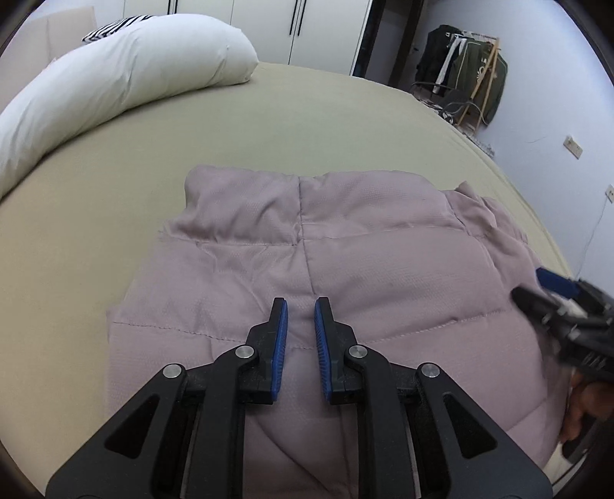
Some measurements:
Tell me how far into the scene the lilac quilted padded garment at pixel (345, 269) sits, measured from the camera. Use cm.
Answer: Close to 15.8 cm.
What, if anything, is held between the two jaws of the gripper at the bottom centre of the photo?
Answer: Nothing is held between them, as the jaws are apart with a gap in the middle.
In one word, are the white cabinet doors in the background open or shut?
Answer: Shut
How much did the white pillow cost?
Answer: Can't tell from the photo.
Is it point (365, 154) or point (222, 161) that's farther from the camera?
Answer: That's point (365, 154).
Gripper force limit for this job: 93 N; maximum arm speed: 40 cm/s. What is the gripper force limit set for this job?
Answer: The gripper force limit is 93 N.
In this picture, how far from the camera is point (468, 284)? Use cm.
Answer: It's roughly 15.1 cm from the lens.
Give me the depth of the olive-beige bed sheet at pixel (307, 127). Use cm.
Answer: I'd estimate 41.8 cm.
